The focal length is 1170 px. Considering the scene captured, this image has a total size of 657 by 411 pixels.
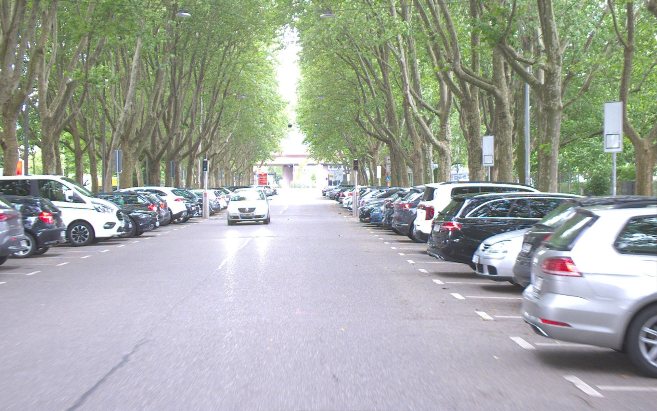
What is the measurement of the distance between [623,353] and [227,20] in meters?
66.1

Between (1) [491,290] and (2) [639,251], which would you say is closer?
(2) [639,251]

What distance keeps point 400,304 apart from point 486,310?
45.5 inches

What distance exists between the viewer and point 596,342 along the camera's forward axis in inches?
373

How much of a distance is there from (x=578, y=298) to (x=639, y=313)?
0.49 metres

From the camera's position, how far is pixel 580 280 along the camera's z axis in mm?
9562

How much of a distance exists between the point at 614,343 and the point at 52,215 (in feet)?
62.7

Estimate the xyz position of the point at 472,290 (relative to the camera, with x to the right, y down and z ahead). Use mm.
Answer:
(2200, 1335, 17699)

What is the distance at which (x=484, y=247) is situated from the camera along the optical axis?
64.4 feet

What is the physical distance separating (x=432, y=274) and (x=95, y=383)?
1238 cm

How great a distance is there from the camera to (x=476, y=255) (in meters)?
19.6

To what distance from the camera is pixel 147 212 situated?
121 feet

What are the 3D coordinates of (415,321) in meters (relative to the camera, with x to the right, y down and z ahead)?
(1.03, 1.36, 13.43)

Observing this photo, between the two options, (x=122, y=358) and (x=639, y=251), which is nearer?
(x=639, y=251)

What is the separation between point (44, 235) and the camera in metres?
26.7

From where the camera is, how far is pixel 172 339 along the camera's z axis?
11.5 m

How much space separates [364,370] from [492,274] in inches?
327

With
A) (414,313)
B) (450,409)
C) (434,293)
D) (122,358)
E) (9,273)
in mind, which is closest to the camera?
(450,409)

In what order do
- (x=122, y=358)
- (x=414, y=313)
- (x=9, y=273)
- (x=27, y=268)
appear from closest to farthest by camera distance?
(x=122, y=358) < (x=414, y=313) < (x=9, y=273) < (x=27, y=268)

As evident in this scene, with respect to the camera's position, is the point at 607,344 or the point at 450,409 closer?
the point at 450,409

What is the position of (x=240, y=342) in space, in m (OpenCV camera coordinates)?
(-0.84, 1.36, 11.42)

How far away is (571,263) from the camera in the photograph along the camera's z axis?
9730 mm

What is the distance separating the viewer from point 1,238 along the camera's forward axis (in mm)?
20426
